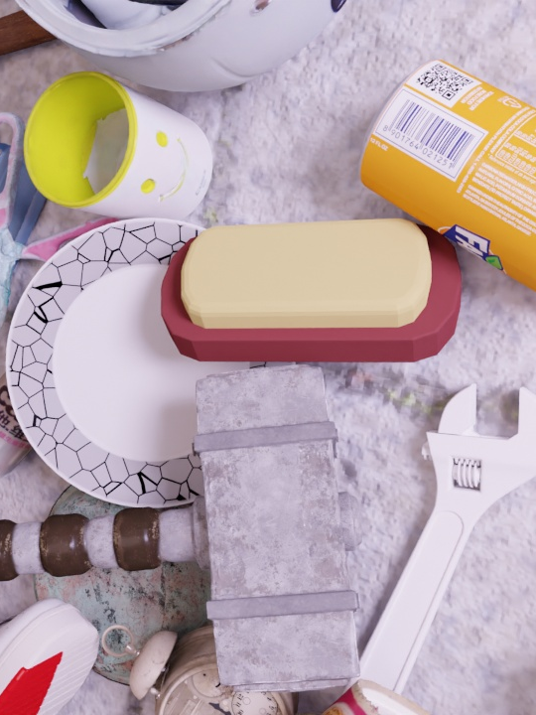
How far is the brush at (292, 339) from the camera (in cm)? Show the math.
Edges: (160, 291), (462, 291)
Physical size across the view ≈ 17.6 cm
Size in pixels = 462 − 160 = 302 px
Focal length ≈ 910 px
Depth = focal length × physical size / size in pixels = 910 × 17.6 / 302 = 53.0 cm
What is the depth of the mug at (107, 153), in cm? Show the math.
Edges: (23, 147), (212, 147)
Physical size across the view ≈ 12.3 cm
Size in pixels = 212 − 23 = 189 px
Depth = focal length × physical size / size in pixels = 910 × 12.3 / 189 = 59.2 cm
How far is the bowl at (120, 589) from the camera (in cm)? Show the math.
Edges: (50, 510), (206, 624)
Physical size across the view ≈ 13.5 cm
Size in pixels = √((206 − 50)² + (624 − 510)²) = 193 px
Depth = focal length × physical size / size in pixels = 910 × 13.5 / 193 = 63.7 cm
